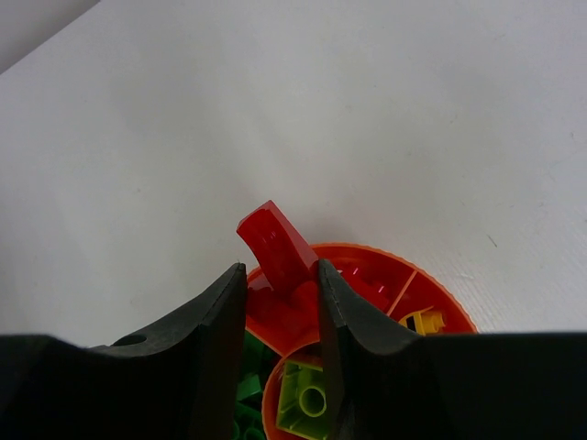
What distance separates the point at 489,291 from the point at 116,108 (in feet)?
1.138

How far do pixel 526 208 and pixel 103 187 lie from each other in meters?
0.344

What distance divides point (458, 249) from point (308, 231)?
11.1 cm

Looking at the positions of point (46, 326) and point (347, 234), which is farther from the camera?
point (46, 326)

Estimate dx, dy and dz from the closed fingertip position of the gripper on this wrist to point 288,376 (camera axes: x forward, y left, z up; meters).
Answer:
(0.013, -0.002, -0.050)

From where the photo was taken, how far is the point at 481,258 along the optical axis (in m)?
0.259

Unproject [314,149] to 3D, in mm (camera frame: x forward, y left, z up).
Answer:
(293, -15, 59)

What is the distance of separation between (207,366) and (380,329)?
38mm

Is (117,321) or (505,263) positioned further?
(117,321)

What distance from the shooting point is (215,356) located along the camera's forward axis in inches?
3.26

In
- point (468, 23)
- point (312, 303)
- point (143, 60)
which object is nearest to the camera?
point (312, 303)

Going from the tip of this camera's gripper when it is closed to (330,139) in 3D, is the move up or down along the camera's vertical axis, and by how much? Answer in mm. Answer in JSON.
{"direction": "up", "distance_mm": 86}

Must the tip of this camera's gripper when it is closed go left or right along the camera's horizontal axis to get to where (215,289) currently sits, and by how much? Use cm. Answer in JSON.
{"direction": "left", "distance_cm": 1.9}

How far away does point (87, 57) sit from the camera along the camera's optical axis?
0.346 metres

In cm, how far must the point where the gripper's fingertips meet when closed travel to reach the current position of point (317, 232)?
13.5

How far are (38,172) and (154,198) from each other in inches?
4.92

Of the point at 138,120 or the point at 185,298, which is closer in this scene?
the point at 185,298

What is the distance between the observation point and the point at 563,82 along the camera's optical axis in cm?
26.8

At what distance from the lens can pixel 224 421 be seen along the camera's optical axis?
92mm

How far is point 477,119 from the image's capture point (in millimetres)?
275

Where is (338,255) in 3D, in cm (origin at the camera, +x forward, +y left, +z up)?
(18.9, -2.3, -1.7)

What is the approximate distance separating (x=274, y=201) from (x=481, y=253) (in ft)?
0.523

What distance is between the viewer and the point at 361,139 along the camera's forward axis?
28.7 cm

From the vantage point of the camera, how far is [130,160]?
320 millimetres

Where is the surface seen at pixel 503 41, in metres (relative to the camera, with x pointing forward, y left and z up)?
(0.280, -0.163, 0.142)

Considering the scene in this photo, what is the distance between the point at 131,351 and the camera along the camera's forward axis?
0.062m

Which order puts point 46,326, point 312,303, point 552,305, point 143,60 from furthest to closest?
point 143,60
point 46,326
point 552,305
point 312,303
